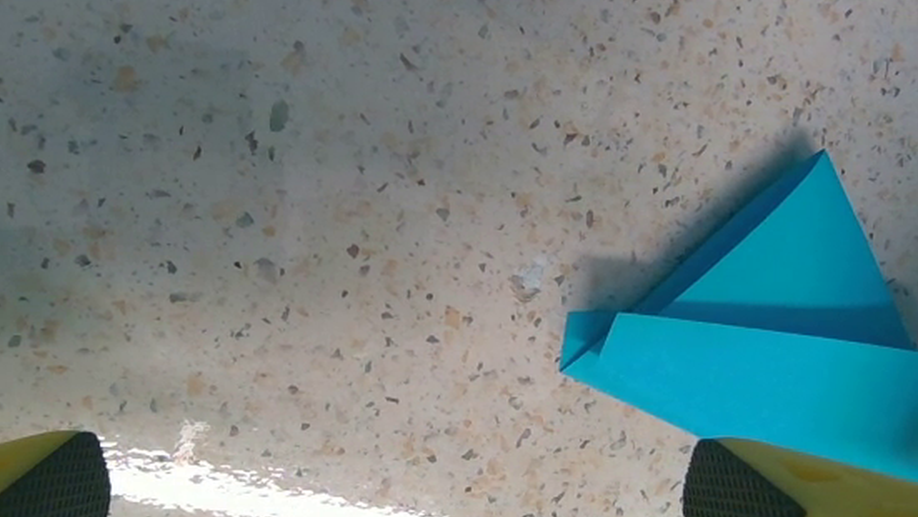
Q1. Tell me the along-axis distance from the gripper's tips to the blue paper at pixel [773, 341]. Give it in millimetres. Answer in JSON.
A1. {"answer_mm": 60}

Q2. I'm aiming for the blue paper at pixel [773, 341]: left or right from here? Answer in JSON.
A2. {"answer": "right"}

